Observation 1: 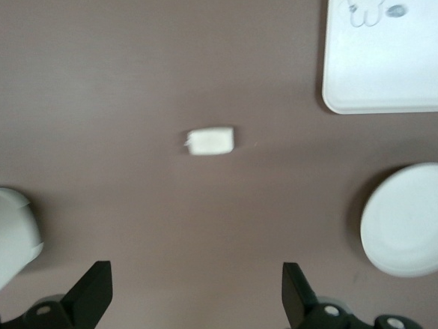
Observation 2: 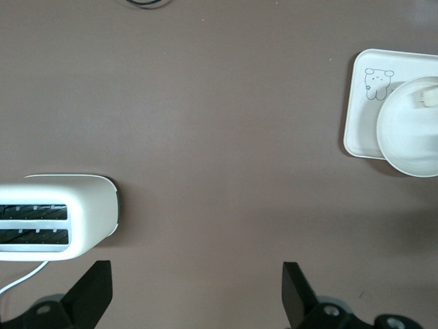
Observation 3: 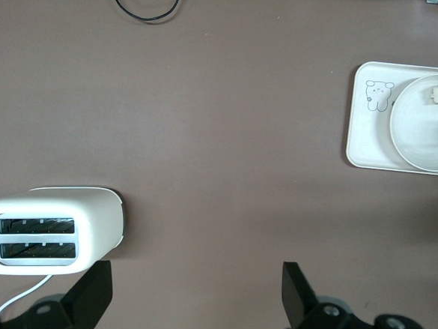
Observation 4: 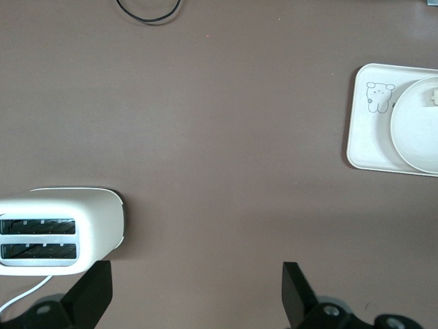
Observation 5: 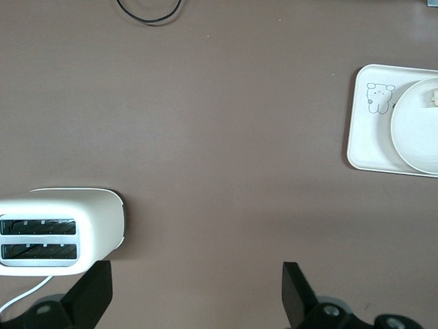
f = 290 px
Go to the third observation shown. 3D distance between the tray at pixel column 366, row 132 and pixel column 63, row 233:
625 millimeters.
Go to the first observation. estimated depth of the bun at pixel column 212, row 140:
421 millimeters.
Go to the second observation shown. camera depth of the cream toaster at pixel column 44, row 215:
506 millimeters.
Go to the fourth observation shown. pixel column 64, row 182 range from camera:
631 millimeters.
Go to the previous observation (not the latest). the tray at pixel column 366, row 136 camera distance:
623 millimeters.
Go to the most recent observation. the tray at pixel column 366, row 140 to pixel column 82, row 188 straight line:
626 millimeters.
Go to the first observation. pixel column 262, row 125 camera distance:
452 millimeters.
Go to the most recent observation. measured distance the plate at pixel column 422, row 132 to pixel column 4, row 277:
972 millimeters.
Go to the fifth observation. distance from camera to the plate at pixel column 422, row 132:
622 millimeters.
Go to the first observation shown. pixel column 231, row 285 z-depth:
523 millimeters.
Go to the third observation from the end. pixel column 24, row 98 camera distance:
623 millimeters.
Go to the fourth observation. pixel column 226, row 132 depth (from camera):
627 millimeters.
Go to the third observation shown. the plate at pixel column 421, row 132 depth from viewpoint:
620 millimeters.
